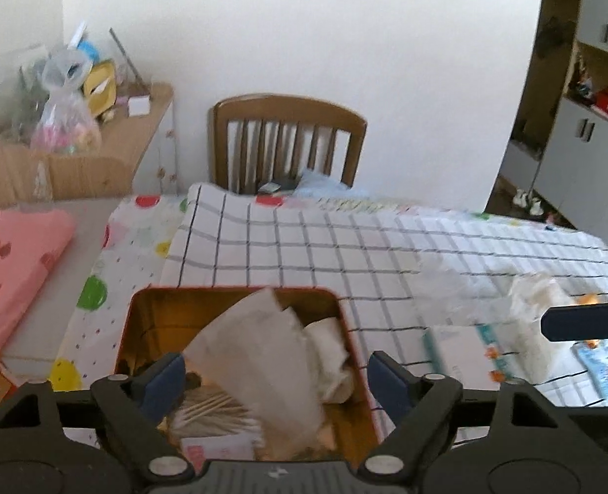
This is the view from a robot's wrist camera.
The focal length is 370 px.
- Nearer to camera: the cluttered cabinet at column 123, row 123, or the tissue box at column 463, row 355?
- The tissue box
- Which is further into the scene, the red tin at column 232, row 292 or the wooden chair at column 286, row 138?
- The wooden chair
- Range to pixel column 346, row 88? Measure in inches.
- 44.7 in
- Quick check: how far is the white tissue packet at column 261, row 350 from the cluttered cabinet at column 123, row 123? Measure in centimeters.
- 72.0 cm
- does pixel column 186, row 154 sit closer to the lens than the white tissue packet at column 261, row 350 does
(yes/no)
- No
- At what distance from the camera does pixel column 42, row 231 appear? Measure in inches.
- 15.6 in
